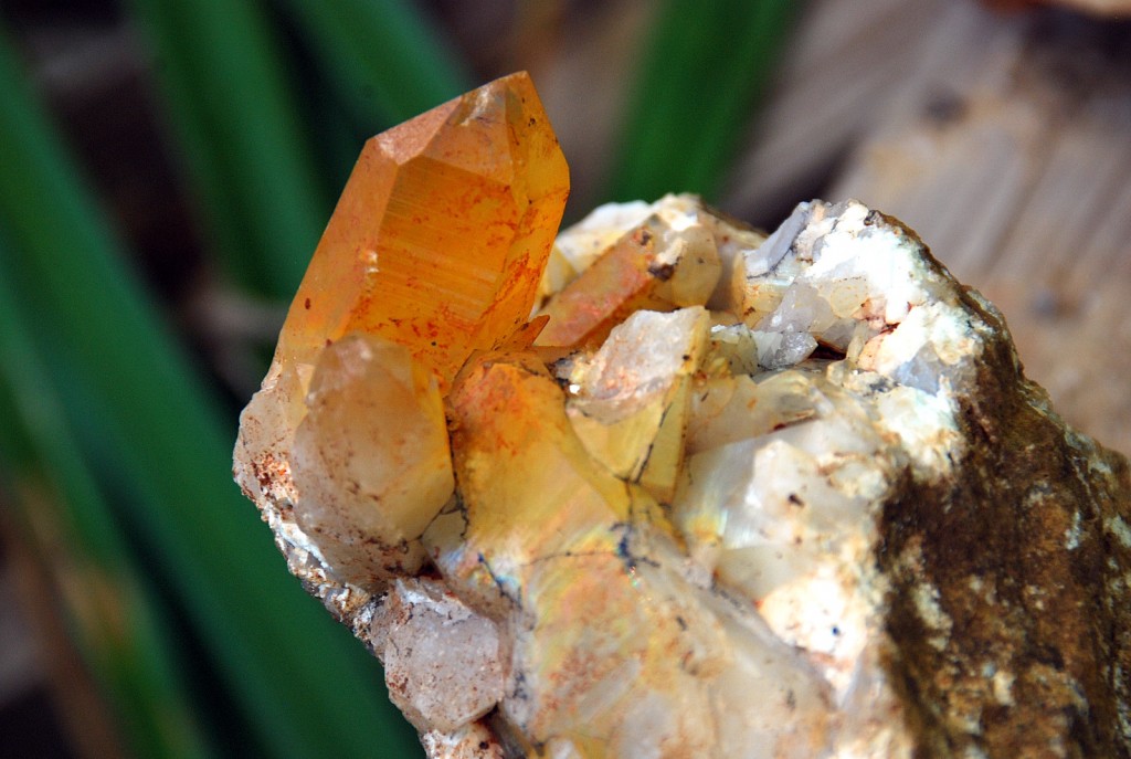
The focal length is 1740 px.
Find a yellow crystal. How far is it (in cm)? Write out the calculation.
Position in the image: (437, 231)
Edges: (312, 362), (545, 111)
Apparent size = sqrt((545 - 312)^2 + (362 - 111)^2) = 342 px
Physical size: about 3.0 cm
Distance from the camera = focal length * physical size / apparent size = 1740 * 3.0 / 342 = 15.3 cm
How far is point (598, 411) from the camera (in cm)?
14.9
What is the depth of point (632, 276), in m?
0.171
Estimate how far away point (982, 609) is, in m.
0.147
